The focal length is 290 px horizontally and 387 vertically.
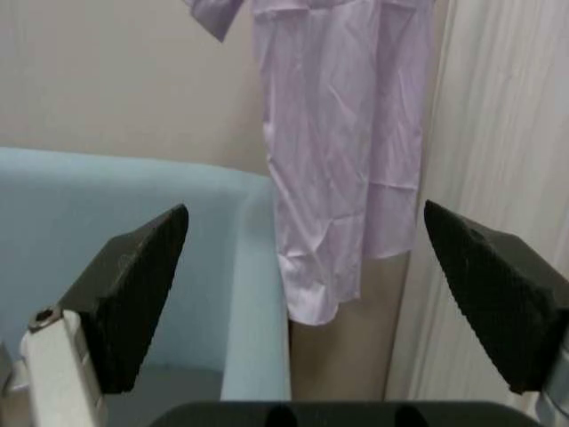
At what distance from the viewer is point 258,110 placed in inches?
31.26

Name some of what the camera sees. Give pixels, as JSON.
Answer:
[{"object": "curtain", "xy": [507, 133]}, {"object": "shirt", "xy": [342, 160]}]
